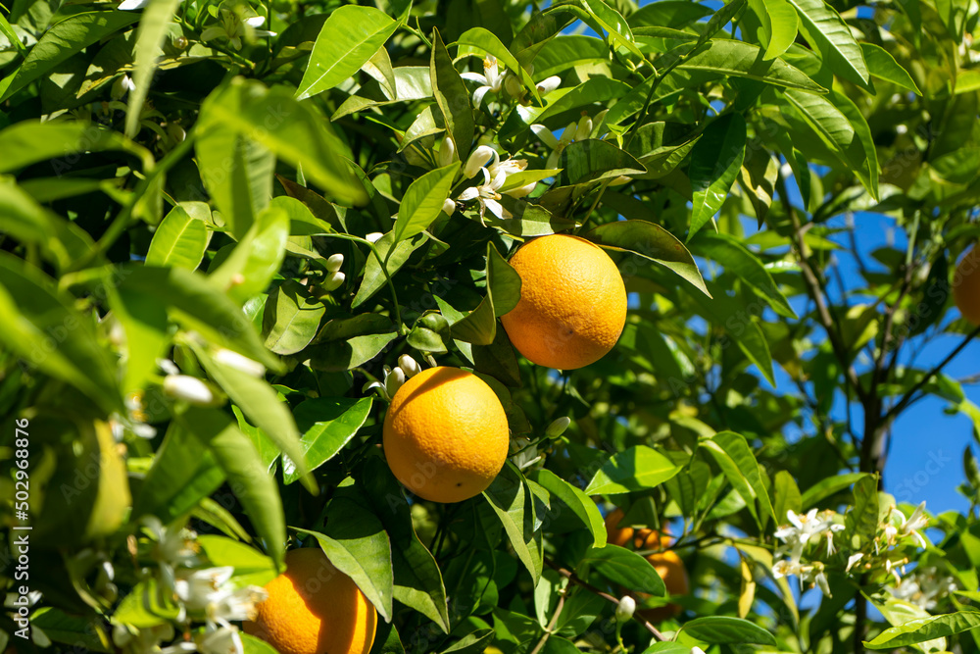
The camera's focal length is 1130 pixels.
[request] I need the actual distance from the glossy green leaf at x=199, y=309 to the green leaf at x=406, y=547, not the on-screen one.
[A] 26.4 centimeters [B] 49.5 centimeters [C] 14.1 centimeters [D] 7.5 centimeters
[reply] A
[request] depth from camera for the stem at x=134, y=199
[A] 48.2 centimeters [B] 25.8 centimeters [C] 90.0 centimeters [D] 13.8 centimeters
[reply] A
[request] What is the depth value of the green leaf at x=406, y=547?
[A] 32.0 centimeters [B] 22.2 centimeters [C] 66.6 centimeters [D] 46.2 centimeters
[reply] C
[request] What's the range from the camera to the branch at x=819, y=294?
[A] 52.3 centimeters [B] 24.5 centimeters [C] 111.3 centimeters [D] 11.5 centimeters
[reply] C
